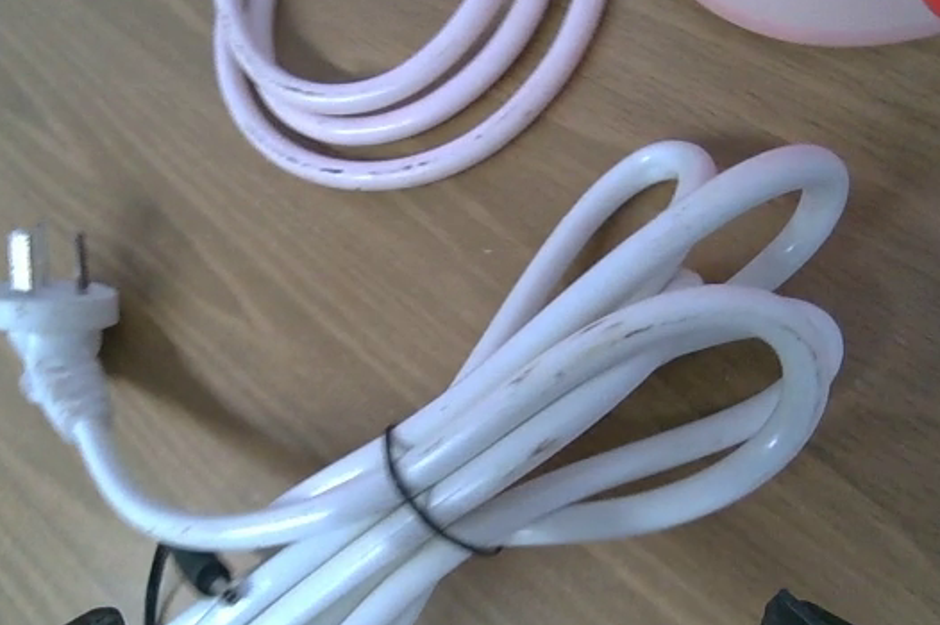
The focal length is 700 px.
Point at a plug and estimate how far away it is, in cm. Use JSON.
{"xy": [50, 320], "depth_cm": 17.9}
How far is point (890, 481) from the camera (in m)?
0.129
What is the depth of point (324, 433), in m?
0.176
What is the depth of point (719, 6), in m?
0.146
